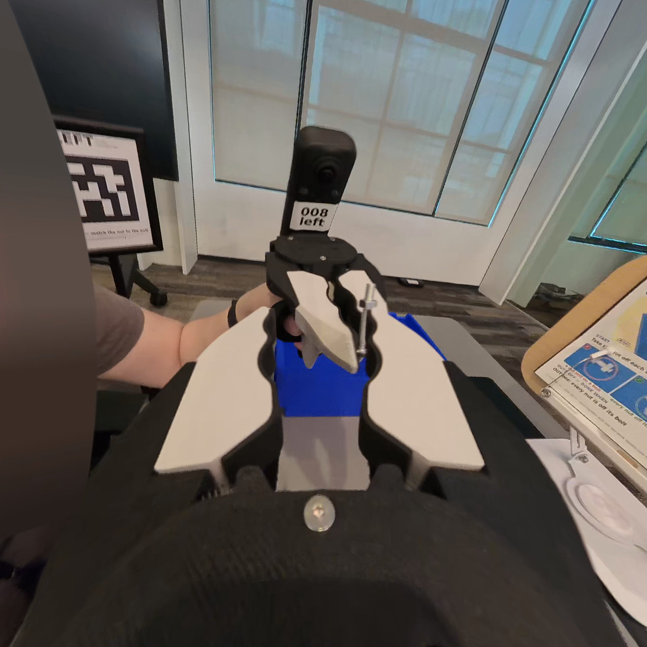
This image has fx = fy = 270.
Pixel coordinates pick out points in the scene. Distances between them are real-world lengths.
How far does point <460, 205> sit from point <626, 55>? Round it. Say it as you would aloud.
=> one hundred forty-six centimetres
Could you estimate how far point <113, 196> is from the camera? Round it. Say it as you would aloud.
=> seventy centimetres
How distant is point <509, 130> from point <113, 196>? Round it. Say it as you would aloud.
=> three hundred forty-three centimetres
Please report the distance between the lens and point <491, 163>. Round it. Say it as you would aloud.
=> two hundred seventy-nine centimetres
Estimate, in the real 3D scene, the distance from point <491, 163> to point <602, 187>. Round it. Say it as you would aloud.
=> one hundred forty-five centimetres
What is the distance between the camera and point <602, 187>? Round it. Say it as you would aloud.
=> three hundred six centimetres
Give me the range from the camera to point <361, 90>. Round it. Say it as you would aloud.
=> two hundred thirty-four centimetres
